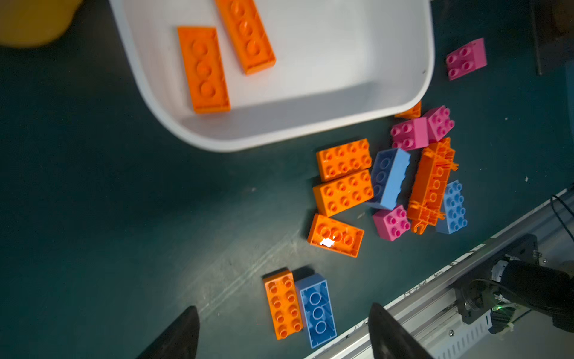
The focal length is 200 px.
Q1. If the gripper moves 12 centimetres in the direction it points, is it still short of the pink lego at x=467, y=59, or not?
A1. Yes.

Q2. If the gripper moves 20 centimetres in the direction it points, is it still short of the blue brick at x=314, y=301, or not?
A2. No.

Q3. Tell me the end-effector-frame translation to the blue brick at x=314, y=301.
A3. Right 3.5 centimetres / down 10.6 centimetres / forward 8.6 centimetres.

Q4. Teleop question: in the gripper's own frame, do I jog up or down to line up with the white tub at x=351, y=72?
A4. Up.

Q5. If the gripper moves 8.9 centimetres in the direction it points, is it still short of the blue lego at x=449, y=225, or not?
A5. Yes.

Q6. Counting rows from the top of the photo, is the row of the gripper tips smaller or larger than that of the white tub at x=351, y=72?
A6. Larger.

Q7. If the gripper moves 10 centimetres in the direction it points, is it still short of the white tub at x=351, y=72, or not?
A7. Yes.

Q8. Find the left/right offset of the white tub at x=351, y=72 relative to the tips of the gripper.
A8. Right 8.2 centimetres.

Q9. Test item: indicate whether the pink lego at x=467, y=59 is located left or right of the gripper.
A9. Right.

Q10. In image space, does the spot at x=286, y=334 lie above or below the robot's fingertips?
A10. Below.

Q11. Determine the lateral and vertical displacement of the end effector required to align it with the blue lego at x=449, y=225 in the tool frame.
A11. Right 22.9 centimetres / down 6.8 centimetres.

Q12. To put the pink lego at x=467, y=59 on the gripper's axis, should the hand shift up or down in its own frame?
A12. Up.

